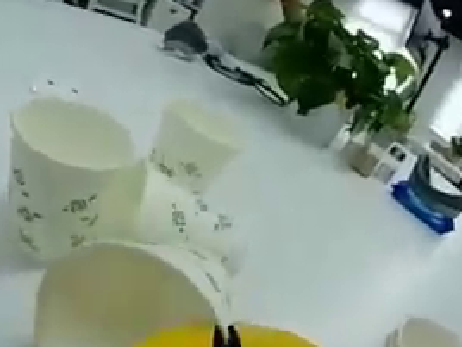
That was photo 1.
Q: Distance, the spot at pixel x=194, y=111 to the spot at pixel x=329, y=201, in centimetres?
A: 31.5
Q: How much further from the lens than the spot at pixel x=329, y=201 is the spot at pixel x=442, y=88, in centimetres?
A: 442.3
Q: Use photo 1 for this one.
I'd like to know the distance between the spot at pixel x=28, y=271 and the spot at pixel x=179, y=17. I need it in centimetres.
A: 328.0
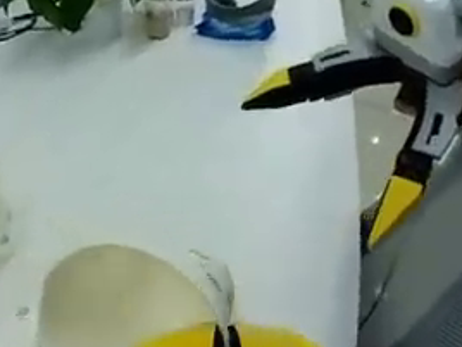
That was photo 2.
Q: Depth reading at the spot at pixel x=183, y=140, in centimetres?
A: 51.1
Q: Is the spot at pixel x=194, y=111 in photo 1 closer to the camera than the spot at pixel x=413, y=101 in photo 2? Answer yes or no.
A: No
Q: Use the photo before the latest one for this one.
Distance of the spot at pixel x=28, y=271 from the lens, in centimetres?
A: 19.0
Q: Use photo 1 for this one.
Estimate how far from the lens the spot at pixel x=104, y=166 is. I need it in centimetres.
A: 17.7
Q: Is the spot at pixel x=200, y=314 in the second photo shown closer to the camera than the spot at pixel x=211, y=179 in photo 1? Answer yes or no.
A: Yes
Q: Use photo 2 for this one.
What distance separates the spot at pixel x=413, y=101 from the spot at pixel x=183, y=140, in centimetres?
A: 32.3
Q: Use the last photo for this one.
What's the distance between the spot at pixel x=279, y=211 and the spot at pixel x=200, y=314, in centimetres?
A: 32.0
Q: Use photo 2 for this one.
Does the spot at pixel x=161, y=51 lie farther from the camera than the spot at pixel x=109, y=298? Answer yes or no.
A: Yes
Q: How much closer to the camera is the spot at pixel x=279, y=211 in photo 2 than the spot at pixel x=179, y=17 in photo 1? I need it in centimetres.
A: 267.8
